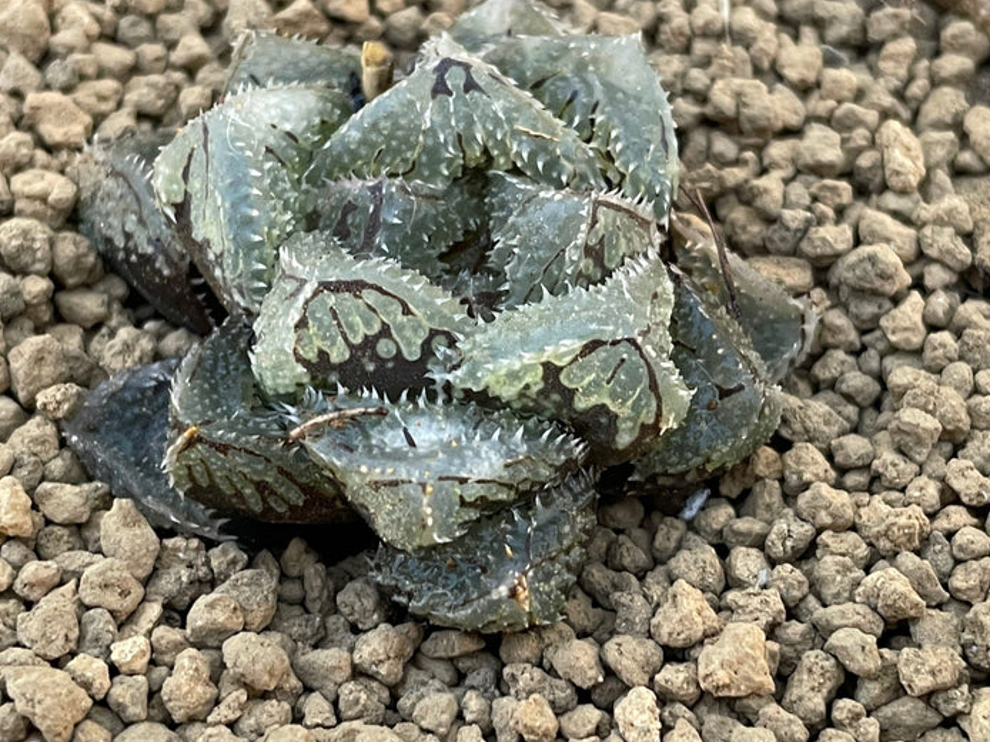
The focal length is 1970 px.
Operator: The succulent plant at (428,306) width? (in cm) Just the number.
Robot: 4.9
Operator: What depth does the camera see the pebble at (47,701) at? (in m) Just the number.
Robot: 0.131
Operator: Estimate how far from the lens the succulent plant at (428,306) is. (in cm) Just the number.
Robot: 13.2
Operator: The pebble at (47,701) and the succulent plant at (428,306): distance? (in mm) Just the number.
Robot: 36
